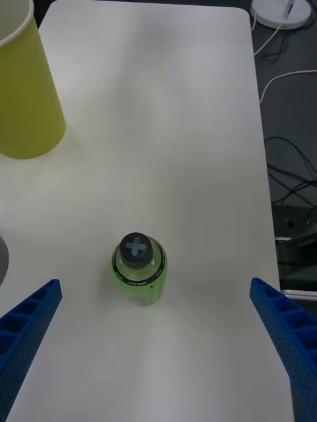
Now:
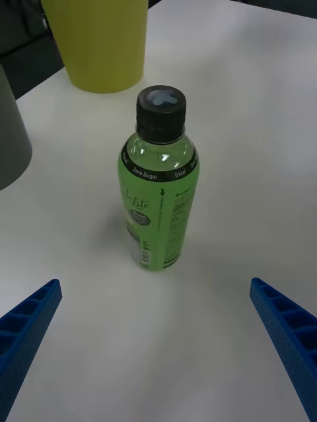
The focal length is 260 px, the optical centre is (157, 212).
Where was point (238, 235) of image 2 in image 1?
[199, 250]
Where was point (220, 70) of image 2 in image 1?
[132, 92]
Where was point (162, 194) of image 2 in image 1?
[151, 287]
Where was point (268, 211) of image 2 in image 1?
[213, 221]
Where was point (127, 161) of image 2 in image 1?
[122, 278]
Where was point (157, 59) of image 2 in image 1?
[71, 98]
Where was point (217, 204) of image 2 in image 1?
[175, 230]
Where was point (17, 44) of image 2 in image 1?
out of view
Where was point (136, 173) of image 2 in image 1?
[131, 284]
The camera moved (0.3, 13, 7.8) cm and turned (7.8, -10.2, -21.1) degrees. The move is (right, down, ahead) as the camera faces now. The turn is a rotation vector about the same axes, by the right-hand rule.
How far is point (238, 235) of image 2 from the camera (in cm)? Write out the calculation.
In image 1: (199, 250)
Lens distortion: small
Without the rotation = (199, 250) rotated by (-7.8, 10.2, 21.1) degrees = (225, 311)
Shift in y = 311 - 235 = 76 px
Pixels from centre = 311 - 212 = 99 px
Depth = (focal length * move down - pixels from centre * move ahead) / shift = (260 * 13 - 99 * 7.8) / 76 = (3380 - 772.2) / 76 = 2607.8 / 76 = 34.3 cm
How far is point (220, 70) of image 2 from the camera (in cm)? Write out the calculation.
In image 1: (132, 92)
Lens distortion: small
Without the rotation = (132, 92) rotated by (-7.8, 10.2, 21.1) degrees = (214, 138)
Shift in y = 138 - 70 = 68 px
Pixels from centre = 138 - 212 = -74 px
Depth = (focal length * move down - pixels from centre * move ahead) / shift = (260 * 13 - (-74) * 7.8) / 68 = (3380 - (-577.2)) / 68 = 3957.2 / 68 = 58.2 cm
